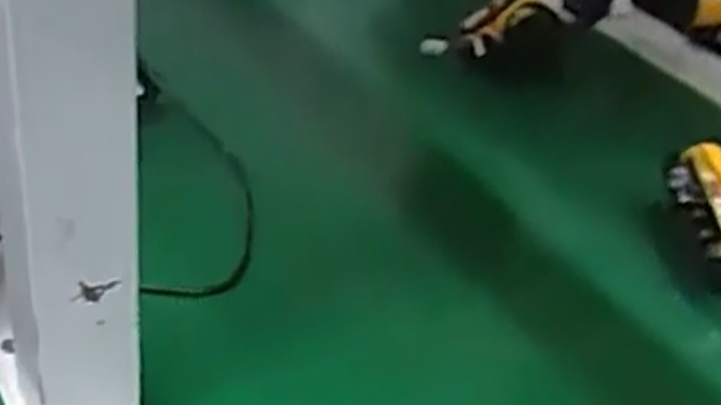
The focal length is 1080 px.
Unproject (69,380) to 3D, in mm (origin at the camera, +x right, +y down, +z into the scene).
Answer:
(-104, 64, 374)

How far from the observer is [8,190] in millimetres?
601

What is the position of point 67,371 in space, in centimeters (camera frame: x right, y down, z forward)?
(-10.4, 6.0, 37.1)

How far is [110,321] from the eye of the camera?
0.365 m

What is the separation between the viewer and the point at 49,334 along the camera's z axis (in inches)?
14.09

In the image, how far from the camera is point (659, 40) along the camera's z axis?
78.5 centimetres

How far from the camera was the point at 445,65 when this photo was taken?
66.6 cm

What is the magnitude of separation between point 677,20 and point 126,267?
541 mm

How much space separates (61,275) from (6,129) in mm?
232

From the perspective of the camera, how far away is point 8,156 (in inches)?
22.46

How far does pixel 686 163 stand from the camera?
1.794 ft

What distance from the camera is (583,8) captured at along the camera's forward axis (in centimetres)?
64.1

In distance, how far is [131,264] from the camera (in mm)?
351

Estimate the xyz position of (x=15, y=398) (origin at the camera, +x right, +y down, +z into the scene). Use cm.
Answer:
(-13.5, 7.7, 40.5)
